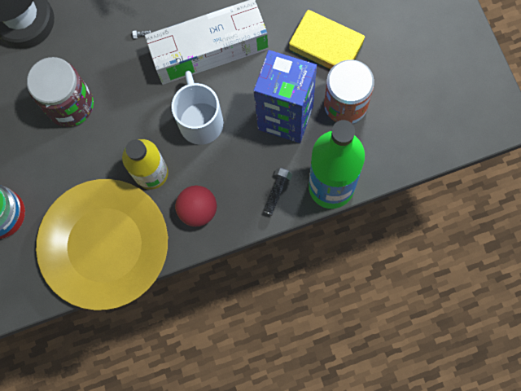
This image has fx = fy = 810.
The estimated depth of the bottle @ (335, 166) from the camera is 1.13 m.
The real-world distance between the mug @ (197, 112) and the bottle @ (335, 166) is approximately 0.34 m.
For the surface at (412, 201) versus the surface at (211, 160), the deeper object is the surface at (412, 201).
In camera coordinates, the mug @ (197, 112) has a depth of 1.38 m.
